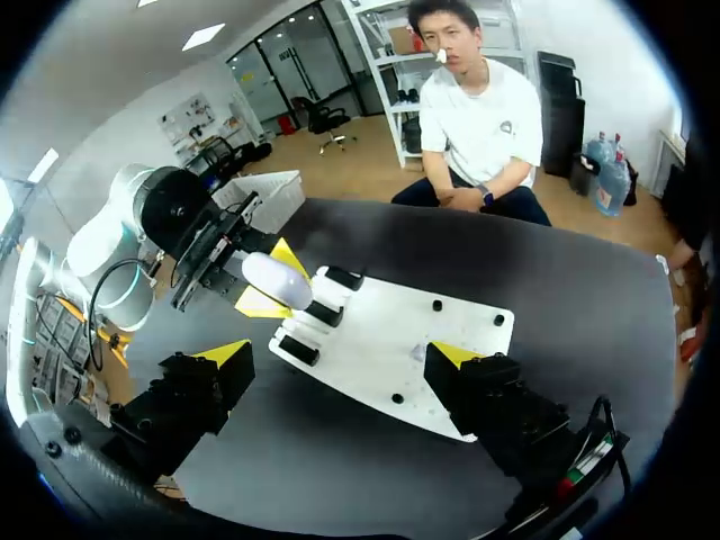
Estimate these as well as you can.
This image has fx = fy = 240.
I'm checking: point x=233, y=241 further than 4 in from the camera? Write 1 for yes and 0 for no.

1

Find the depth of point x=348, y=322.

About 0.308 m.

